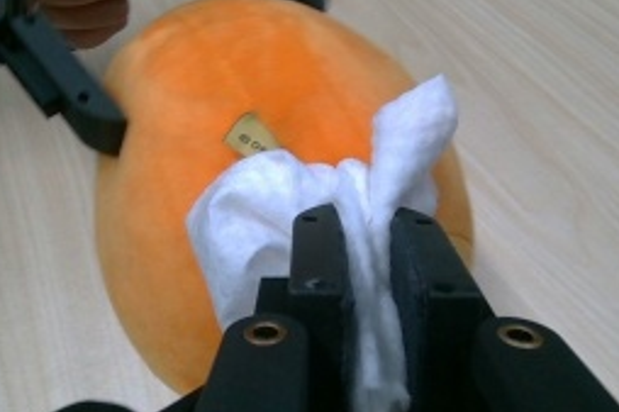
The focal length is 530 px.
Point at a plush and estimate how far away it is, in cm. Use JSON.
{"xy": [242, 52], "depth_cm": 14.8}
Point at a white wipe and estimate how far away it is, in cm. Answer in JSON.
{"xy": [271, 186], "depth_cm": 9.3}
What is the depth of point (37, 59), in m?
0.145
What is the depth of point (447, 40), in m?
0.308
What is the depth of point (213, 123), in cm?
14.0
